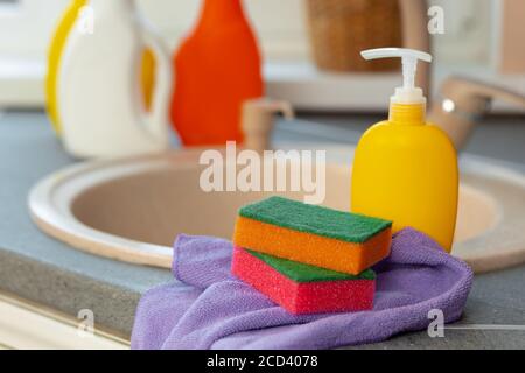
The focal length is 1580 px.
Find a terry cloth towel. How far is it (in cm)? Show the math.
Pixel: (270, 324)
Edge pixels: (137, 312), (468, 289)
Size in pixels = √((468 - 137)² + (312 - 289)²) = 332 px
True size ≈ 21.4 cm
Distance from the camera = focal length · true size / size in pixels = 1580 · 21.4 / 332 = 101.8 cm
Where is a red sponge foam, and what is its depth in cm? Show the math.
Pixel: (302, 290)
Edge pixels: (232, 271), (372, 305)
Size in pixels = √((372 - 232)² + (305 - 271)²) = 144 px
True size ≈ 9.0 cm
Distance from the camera = focal length · true size / size in pixels = 1580 · 9.0 / 144 = 98.8 cm
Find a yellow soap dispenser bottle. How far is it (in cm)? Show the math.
Pixel: (407, 162)
Edge pixels: (391, 48), (419, 230)
Size in pixels = √((419 - 391)² + (230 - 48)²) = 184 px
True size ≈ 12.4 cm
Distance from the camera = focal length · true size / size in pixels = 1580 · 12.4 / 184 = 106.5 cm
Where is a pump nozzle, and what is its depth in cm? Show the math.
Pixel: (407, 71)
Edge pixels: (389, 48), (421, 101)
Size in pixels = √((421 - 389)² + (101 - 48)²) = 62 px
True size ≈ 4.2 cm
Distance from the camera = focal length · true size / size in pixels = 1580 · 4.2 / 62 = 107.0 cm
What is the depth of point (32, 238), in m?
1.248
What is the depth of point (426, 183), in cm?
106.2
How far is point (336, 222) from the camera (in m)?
1.005
